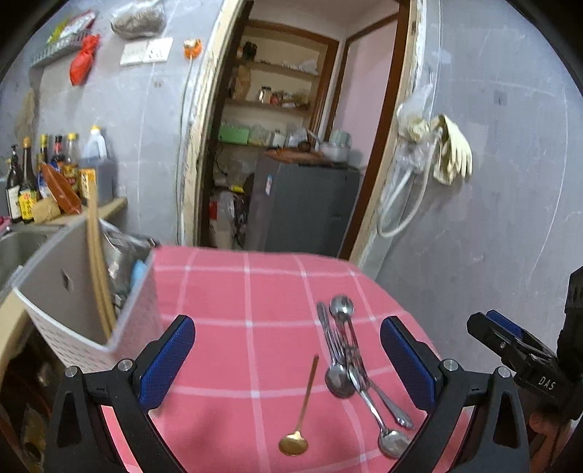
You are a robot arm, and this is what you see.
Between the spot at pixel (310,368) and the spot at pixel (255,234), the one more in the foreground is the spot at pixel (310,368).
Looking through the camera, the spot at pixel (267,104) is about 62.4 inches away.
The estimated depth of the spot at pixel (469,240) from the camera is 21.2 inches.
